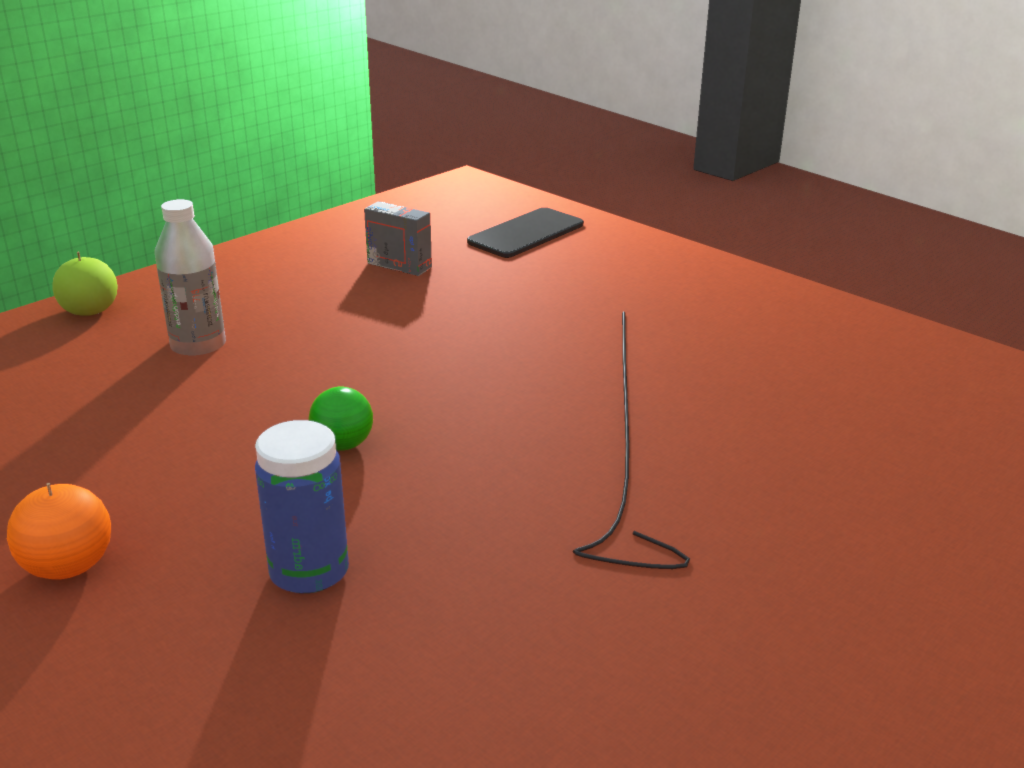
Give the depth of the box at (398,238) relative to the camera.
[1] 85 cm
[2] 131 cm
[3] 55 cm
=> 2
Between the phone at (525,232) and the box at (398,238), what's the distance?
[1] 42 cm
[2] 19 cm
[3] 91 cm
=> 2
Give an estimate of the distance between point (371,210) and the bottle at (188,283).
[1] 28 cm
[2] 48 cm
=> 1
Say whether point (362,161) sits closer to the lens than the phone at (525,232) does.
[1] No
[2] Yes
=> 1
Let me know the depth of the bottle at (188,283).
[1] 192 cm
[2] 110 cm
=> 2
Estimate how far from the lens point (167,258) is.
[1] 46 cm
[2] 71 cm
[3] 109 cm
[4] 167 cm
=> 3
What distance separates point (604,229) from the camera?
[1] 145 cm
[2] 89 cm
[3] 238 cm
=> 1
